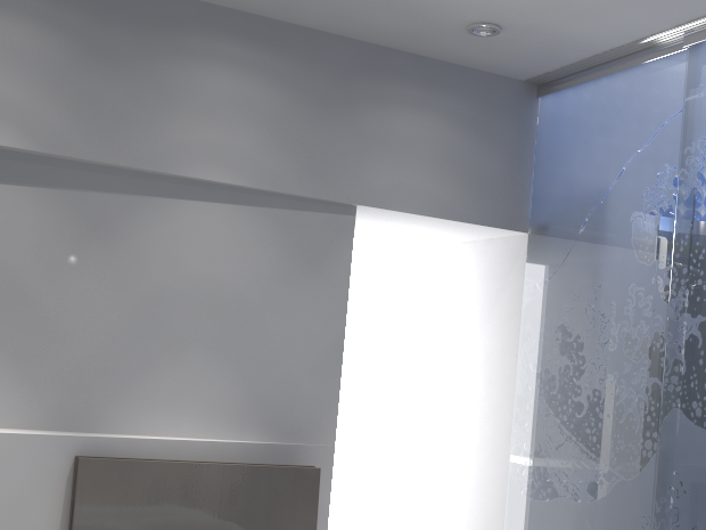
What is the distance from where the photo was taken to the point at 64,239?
407 centimetres

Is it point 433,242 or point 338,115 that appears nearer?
point 338,115

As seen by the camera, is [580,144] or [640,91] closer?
[640,91]

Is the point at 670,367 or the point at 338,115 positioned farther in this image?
the point at 338,115

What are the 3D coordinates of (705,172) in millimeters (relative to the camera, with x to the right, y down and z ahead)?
(1367, -356, 3991)

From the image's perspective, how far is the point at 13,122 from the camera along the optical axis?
3.93 metres

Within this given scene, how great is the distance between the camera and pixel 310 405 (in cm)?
451

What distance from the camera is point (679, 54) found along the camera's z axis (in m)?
4.25

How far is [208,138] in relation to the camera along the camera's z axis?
4.30 metres

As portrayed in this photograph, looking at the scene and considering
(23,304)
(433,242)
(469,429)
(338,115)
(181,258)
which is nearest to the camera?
(23,304)

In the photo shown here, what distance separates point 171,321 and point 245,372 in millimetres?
399

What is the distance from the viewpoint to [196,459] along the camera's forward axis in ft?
13.7

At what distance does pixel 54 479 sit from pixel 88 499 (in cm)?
16

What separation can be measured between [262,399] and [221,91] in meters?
1.34

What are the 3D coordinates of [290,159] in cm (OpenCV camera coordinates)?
(-28, -47, 448)

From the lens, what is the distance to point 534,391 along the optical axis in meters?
4.83

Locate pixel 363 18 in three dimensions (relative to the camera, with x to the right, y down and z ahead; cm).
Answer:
(4, -105, 438)

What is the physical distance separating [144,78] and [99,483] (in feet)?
5.43

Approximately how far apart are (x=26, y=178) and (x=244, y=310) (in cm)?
106

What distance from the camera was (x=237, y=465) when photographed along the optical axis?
4.12m

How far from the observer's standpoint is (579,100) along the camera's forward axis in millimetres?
4810

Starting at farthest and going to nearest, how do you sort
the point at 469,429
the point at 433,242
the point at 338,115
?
1. the point at 433,242
2. the point at 469,429
3. the point at 338,115

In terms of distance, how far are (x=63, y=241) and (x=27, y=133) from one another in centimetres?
44
